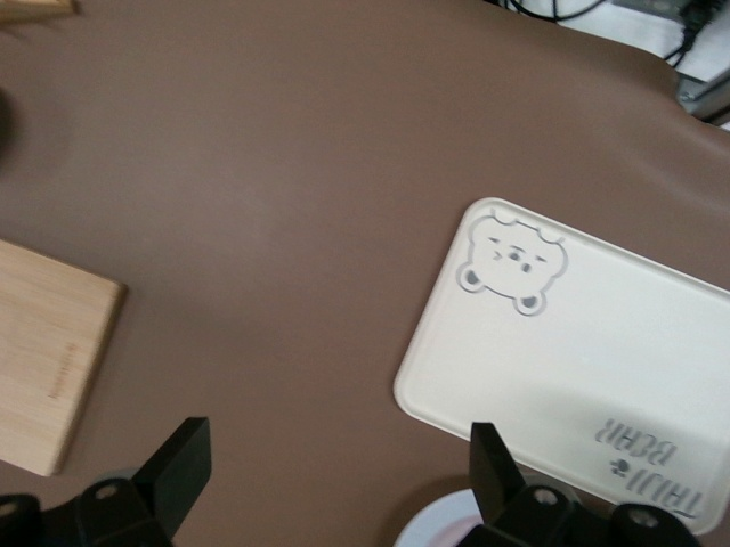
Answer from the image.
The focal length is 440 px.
[request] Report the distance the plate located at column 439, row 527 lies ahead of the fingertips along the gripper's heading. [cm]
[reply] 28.9
[request] Work out whether, in its camera frame, the gripper shifts up or down to point straight at the plate located at column 439, row 527.
[reply] down
[request] How far should you strafe to line up with the plate located at column 439, row 527, in cm? Count left as positive.
[reply] -8.6
